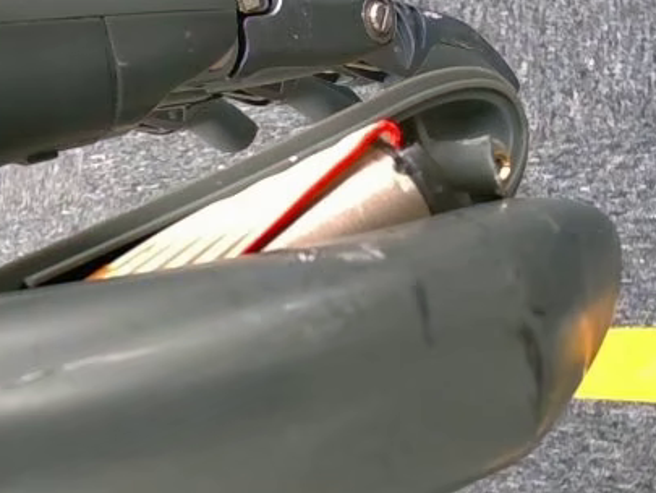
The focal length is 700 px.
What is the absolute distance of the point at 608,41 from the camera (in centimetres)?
68.7

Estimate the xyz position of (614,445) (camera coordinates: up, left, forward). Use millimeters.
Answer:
(-184, -265, 642)

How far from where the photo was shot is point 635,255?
0.65 meters

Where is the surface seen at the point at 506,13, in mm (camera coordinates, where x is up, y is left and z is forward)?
(250, -191, 753)

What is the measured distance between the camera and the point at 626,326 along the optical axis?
25.53 inches

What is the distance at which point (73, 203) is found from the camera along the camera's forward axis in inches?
49.39

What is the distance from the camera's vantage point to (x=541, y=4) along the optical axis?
0.73 m

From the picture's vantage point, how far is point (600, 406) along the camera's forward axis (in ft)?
2.15

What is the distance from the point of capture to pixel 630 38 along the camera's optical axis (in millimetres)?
676

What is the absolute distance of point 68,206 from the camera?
126.1 centimetres

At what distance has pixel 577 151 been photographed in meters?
0.69
